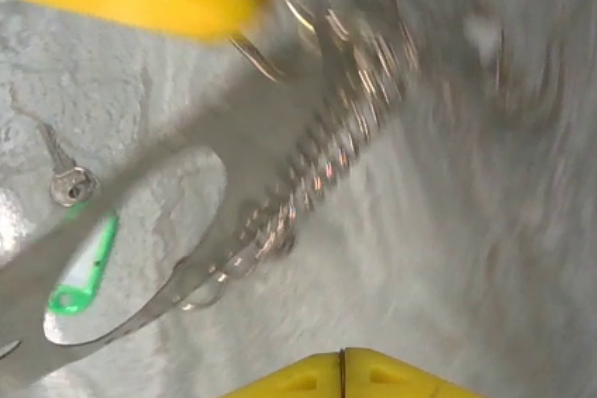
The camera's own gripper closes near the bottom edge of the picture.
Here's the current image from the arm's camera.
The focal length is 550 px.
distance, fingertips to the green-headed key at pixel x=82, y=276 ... 18 centimetres.
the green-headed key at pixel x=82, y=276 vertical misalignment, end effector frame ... Down: 7 centimetres.
